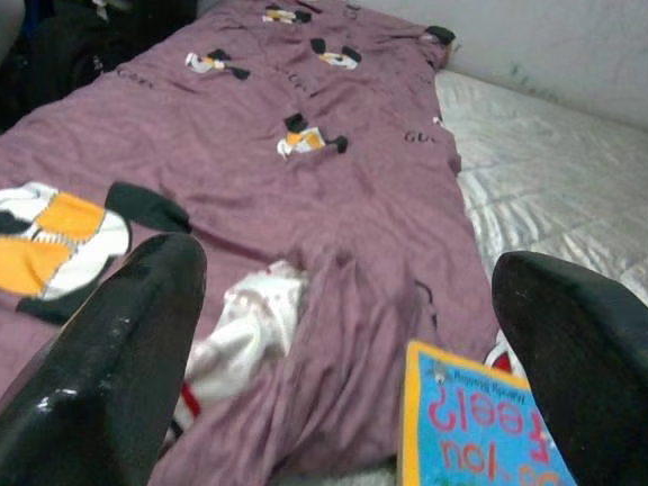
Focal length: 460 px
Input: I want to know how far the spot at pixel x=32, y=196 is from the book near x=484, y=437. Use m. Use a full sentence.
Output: The real-world distance between the spot at pixel x=32, y=196 and the book near x=484, y=437 is approximately 0.487 metres.
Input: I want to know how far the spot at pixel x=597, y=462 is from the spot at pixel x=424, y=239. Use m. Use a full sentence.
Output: The real-world distance between the spot at pixel x=597, y=462 and the spot at pixel x=424, y=239 is approximately 0.494 metres.
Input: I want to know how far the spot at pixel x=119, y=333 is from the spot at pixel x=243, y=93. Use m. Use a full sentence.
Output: The real-world distance between the spot at pixel x=119, y=333 and the spot at pixel x=243, y=93 is approximately 0.802 metres.
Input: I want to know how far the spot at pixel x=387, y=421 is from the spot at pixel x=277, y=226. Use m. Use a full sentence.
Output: The real-world distance between the spot at pixel x=387, y=421 and the spot at pixel x=277, y=226 is approximately 0.249 metres.
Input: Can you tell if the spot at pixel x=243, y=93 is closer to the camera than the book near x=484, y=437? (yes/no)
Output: no
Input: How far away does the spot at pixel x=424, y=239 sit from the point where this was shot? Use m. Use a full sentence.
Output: The camera is separated from the spot at pixel x=424, y=239 by 0.555 metres.
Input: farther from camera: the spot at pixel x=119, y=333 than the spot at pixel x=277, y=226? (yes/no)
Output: no
